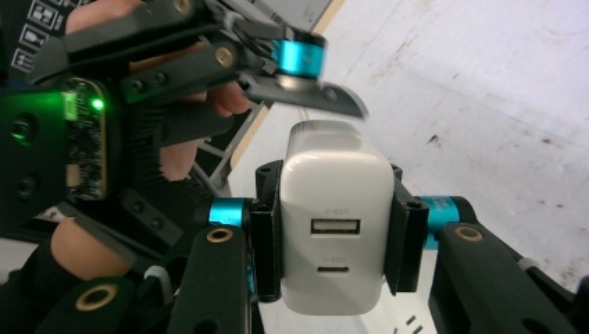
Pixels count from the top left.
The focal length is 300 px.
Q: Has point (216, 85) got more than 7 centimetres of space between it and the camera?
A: Yes.
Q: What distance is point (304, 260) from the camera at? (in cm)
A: 8.8 centimetres.
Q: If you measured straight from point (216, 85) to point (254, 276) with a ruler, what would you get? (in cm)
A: 6.6 centimetres.
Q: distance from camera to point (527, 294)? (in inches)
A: 2.1 inches.
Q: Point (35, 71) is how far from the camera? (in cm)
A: 12.1 centimetres.
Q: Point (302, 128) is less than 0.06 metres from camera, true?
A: No.
